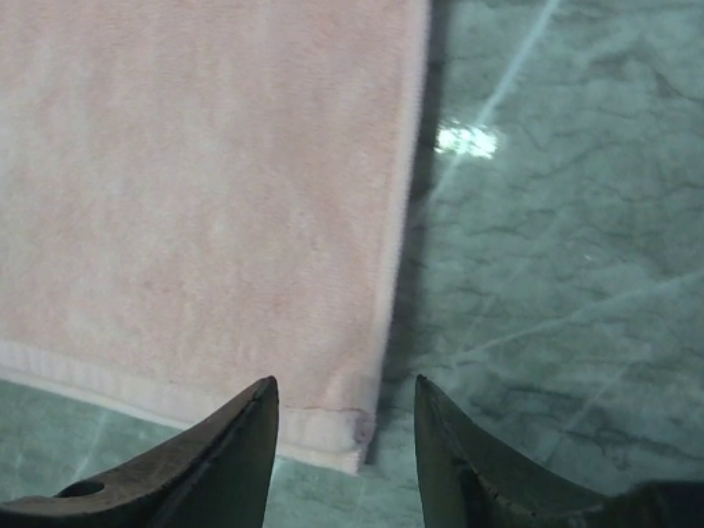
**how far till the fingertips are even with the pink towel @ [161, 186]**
In the pointing direction, the distance still to close between the jaws and the pink towel @ [161, 186] is 8.5 cm.

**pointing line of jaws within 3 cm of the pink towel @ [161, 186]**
no

